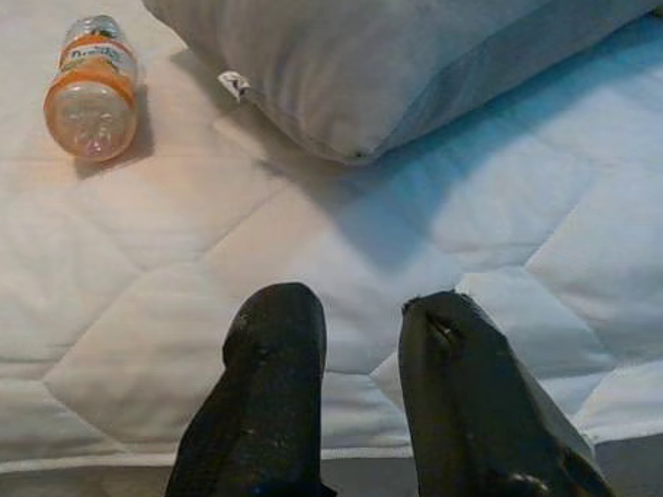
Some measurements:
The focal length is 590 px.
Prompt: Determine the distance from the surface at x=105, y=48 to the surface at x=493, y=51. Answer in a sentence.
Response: The distance of the surface at x=105, y=48 from the surface at x=493, y=51 is about 10.3 in.

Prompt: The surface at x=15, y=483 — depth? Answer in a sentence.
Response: Seen from the camera, the surface at x=15, y=483 lies at a depth of 14.2 in.

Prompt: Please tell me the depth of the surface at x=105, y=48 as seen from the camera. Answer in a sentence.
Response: The estimated depth of the surface at x=105, y=48 from the camera is 16.1 in.

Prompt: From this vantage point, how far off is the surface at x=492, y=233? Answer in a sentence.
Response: Looking through the camera, the surface at x=492, y=233 is about 13.4 in away.

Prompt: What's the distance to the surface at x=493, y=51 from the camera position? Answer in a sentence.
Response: The camera sees the surface at x=493, y=51 at a depth of 12.4 in.

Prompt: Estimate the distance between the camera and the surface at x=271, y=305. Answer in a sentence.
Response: The depth of the surface at x=271, y=305 is 3.4 in.

